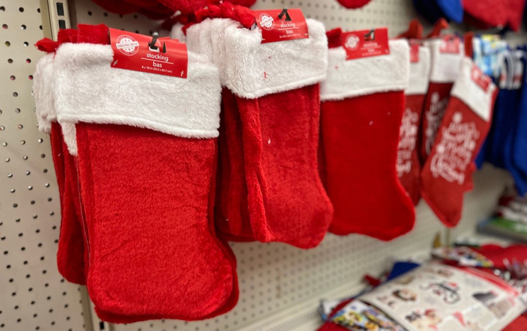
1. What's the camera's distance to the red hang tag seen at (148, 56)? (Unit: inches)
Around 26.8 in.
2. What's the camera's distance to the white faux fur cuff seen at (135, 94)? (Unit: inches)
Around 26.6 in.
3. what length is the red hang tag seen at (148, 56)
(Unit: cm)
I'd say 10.7 cm.
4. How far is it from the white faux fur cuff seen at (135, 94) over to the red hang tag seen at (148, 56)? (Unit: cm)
Best guess: 5.6 cm.
